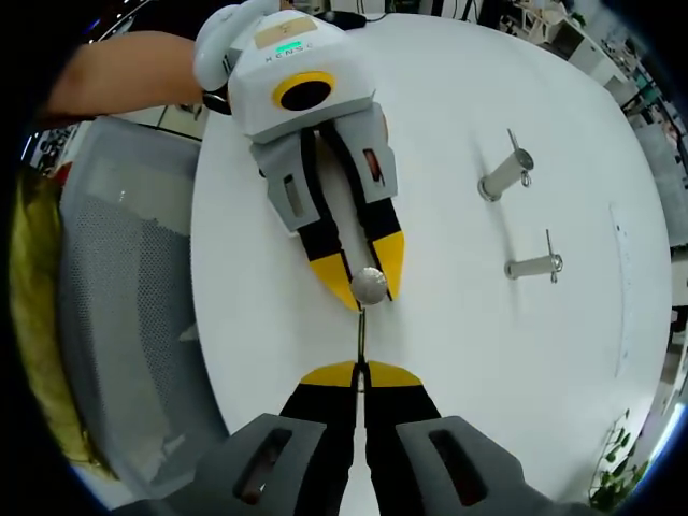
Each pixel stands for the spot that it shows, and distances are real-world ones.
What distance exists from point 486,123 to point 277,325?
304 mm

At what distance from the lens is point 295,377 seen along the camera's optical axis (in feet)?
0.580

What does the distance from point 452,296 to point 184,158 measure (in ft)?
1.131

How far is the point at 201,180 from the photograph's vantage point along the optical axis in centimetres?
20.3

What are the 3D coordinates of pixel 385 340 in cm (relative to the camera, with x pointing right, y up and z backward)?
(2.4, -6.3, -17.7)

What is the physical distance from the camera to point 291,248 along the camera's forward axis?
7.43 inches

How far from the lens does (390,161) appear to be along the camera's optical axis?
5.08 inches

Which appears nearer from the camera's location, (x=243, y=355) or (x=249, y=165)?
(x=243, y=355)

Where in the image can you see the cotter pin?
(360, 337)

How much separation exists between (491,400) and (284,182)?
25.7 centimetres

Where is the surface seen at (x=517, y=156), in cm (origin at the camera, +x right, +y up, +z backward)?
(11.9, 7.8, -12.3)

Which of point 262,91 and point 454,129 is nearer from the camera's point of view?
point 262,91

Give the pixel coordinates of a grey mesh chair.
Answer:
(119,291)

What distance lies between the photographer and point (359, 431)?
16.8cm

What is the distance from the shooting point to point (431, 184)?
0.189 metres

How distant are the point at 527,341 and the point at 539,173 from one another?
186mm

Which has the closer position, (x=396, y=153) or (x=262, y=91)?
(x=262, y=91)

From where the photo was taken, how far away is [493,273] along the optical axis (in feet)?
0.581

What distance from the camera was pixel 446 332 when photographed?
0.572 feet
